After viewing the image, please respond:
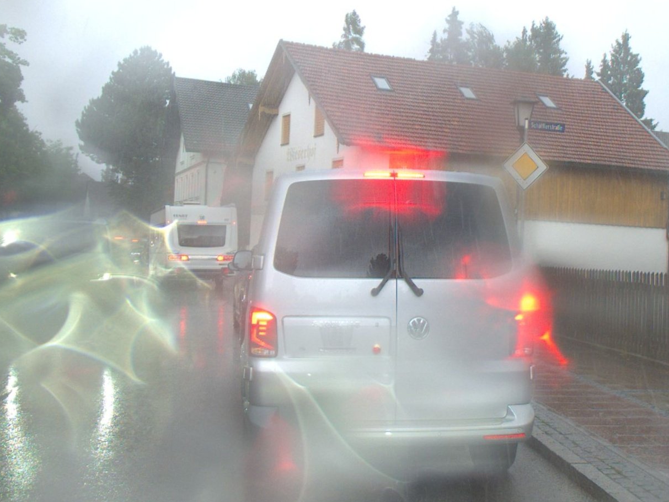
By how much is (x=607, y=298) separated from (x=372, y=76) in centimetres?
2560

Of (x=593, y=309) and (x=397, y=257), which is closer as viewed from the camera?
(x=397, y=257)

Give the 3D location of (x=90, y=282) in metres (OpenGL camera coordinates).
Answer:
(-4.42, -0.55, -16.34)

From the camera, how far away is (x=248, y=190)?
146 ft

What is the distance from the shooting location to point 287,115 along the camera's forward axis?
129 ft

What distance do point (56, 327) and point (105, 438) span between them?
32.0 feet

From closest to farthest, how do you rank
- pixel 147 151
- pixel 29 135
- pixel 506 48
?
1. pixel 506 48
2. pixel 29 135
3. pixel 147 151

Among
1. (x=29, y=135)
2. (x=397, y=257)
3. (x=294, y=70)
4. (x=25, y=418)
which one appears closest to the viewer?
(x=397, y=257)

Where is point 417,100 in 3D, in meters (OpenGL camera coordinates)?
(3.35, 5.79, -35.67)

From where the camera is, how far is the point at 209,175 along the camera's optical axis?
187 ft

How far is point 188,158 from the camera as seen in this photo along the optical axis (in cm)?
6386

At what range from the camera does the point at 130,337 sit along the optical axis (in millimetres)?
14315

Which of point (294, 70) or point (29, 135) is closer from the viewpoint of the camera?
point (294, 70)

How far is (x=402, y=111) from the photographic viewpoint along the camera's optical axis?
113 feet

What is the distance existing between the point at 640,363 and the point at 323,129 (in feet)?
84.1

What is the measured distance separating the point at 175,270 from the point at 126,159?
5211cm

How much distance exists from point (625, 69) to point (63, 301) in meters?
10.5

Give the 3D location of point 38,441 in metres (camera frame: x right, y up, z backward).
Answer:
(-2.30, -1.41, -7.03)

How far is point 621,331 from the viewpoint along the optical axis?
1184cm

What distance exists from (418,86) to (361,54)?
3.09 metres

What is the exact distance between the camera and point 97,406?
8.41m

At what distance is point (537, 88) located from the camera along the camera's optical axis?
130ft

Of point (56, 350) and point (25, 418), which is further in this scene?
point (56, 350)
